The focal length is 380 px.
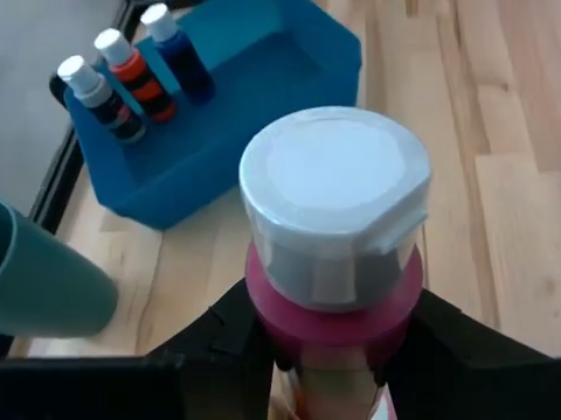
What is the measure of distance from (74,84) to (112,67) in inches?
1.60

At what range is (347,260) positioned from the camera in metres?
0.048

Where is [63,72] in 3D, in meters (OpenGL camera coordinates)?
(-0.197, 0.125, -0.346)

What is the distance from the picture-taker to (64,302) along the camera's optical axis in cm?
27.6

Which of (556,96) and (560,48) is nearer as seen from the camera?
(556,96)

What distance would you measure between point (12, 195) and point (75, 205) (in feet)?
5.443

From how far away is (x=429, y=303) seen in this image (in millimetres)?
78

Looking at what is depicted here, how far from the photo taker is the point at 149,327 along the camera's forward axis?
0.315 m

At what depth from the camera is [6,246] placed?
28.5cm

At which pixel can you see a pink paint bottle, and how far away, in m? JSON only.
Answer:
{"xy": [334, 250], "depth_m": 0.047}

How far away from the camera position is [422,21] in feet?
1.297

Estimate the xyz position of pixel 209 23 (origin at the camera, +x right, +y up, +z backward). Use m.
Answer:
(-0.077, 0.204, -0.416)

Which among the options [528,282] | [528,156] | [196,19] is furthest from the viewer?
[196,19]

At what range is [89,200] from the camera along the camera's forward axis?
40.3cm

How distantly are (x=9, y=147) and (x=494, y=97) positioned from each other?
2.211m

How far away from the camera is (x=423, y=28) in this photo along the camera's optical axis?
390 millimetres

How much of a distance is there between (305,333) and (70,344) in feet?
1.111
